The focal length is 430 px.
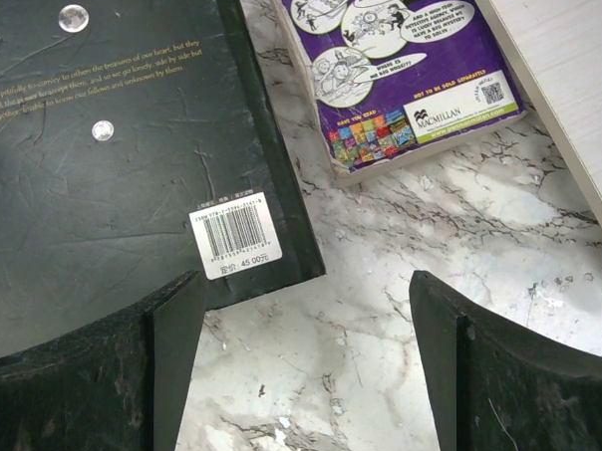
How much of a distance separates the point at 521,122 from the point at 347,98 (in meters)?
0.121

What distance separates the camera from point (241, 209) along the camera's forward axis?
0.649ft

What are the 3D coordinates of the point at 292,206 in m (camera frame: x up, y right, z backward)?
(0.009, -0.004, -0.200)

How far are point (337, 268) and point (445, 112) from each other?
126 millimetres

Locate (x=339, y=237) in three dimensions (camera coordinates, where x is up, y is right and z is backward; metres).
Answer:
(-0.008, 0.027, -0.301)

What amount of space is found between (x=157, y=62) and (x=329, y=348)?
20.4 cm

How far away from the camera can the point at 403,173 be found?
0.297 meters

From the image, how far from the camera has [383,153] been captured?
0.898 feet

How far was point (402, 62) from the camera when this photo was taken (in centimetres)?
28.0

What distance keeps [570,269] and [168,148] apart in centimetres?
25.5

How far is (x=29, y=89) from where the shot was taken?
0.206 m

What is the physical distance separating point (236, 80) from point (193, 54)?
2.4 centimetres

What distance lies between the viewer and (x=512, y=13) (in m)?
0.229

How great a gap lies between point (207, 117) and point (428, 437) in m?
0.240

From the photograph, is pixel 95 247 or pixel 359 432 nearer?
pixel 95 247

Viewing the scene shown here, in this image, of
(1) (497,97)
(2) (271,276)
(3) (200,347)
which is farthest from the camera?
(3) (200,347)

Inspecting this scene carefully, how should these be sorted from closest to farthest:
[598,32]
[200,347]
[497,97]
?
[598,32] → [497,97] → [200,347]

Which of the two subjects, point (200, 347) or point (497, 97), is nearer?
point (497, 97)

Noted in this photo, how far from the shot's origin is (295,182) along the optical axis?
0.204 metres

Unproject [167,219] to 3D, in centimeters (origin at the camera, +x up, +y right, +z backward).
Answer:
(0.3, -5.9, -19.7)

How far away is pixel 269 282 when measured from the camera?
0.637 ft

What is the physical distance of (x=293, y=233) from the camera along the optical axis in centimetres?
19.7

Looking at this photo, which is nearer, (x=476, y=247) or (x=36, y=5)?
(x=36, y=5)
